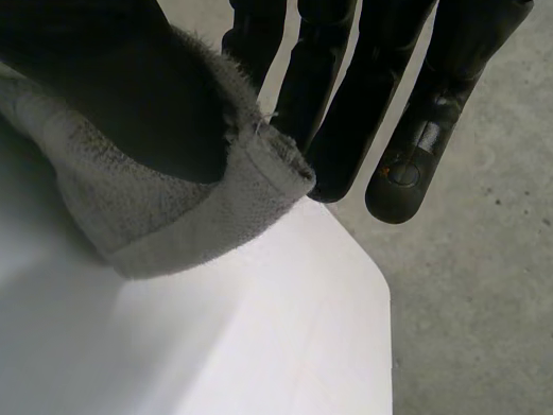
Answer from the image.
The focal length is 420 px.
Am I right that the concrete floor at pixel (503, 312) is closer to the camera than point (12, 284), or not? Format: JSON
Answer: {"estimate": false}
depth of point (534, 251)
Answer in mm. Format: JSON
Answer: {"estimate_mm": 645}
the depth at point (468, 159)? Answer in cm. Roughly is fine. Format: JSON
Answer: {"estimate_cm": 63}
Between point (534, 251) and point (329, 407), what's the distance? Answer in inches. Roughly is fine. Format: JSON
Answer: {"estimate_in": 18}
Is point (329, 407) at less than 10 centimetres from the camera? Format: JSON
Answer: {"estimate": false}
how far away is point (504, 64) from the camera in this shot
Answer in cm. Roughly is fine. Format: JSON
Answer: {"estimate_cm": 58}
